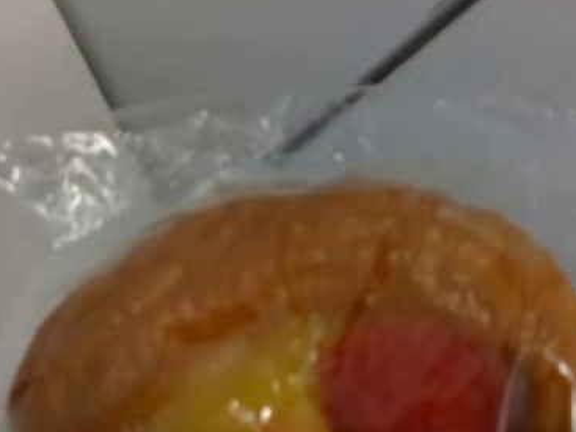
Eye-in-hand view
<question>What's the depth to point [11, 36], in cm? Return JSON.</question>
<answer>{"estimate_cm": 27.8}</answer>
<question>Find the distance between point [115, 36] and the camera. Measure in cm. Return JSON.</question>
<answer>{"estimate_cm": 31.2}</answer>
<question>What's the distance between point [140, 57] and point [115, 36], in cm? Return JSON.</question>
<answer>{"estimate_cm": 1.0}</answer>
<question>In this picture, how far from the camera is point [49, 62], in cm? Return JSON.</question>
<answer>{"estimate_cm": 28.4}</answer>
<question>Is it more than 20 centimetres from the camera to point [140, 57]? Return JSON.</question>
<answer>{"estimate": true}</answer>
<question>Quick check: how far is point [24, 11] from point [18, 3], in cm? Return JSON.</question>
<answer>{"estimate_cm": 0.3}</answer>
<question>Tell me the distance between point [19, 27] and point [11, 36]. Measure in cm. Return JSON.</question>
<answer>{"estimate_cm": 0.5}</answer>
